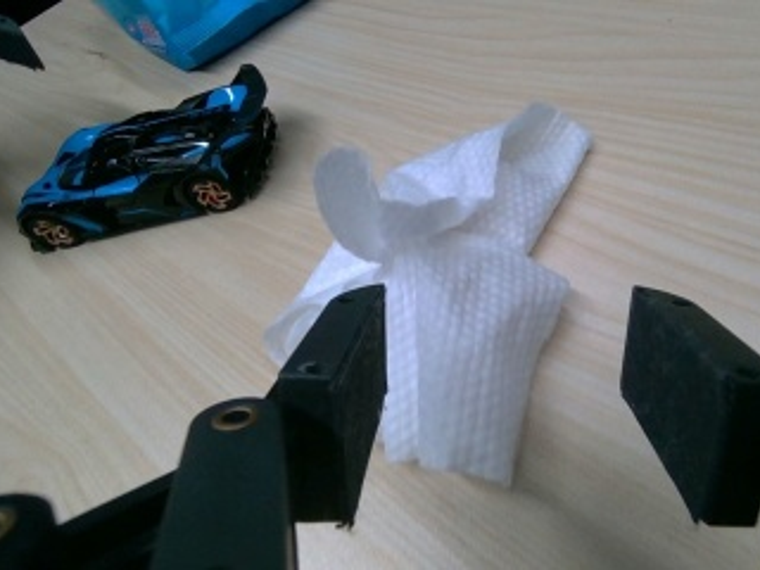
Suppose a toss meant for the car hit the wipe instead. Did it go wide to the left or right of the target, as seen by the camera? -> right
Does dragging the car rightward take it away from the middle of the image? -> no
